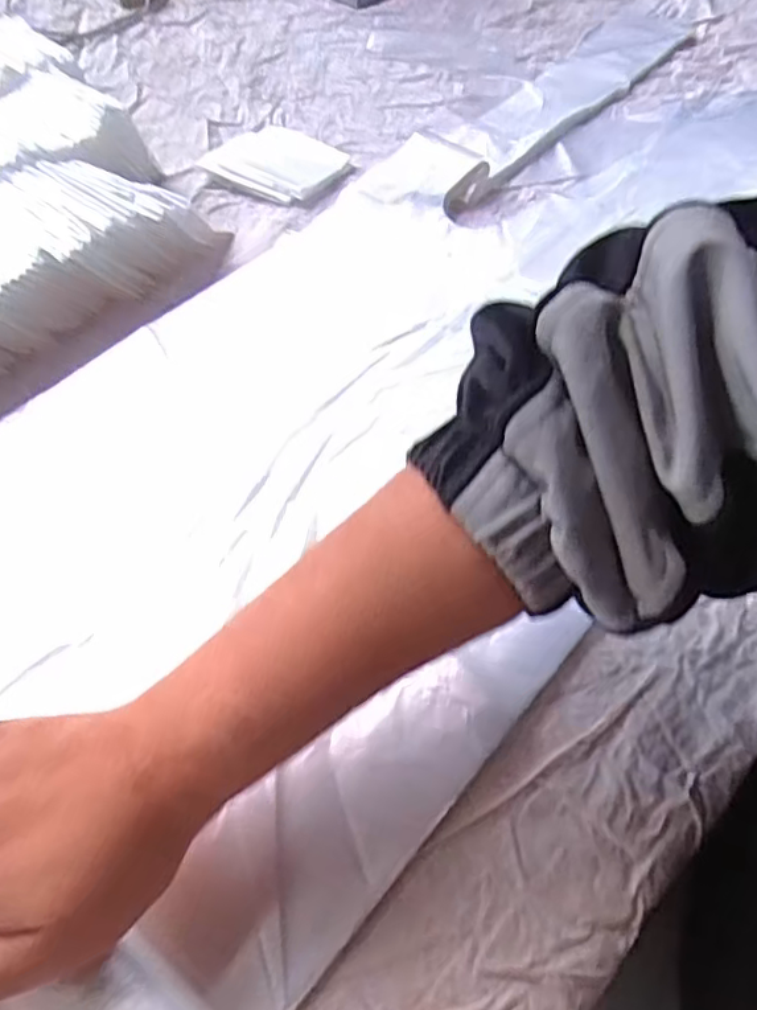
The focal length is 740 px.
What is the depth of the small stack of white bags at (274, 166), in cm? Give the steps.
Opposite edges: (197, 163), (351, 167)
Physical size: about 11.6 cm
Apparent size = sqrt((351 - 197)^2 + (167 - 163)^2) = 154 px
Depth = focal length * physical size / apparent size = 740 * 11.6 / 154 = 55.7 cm
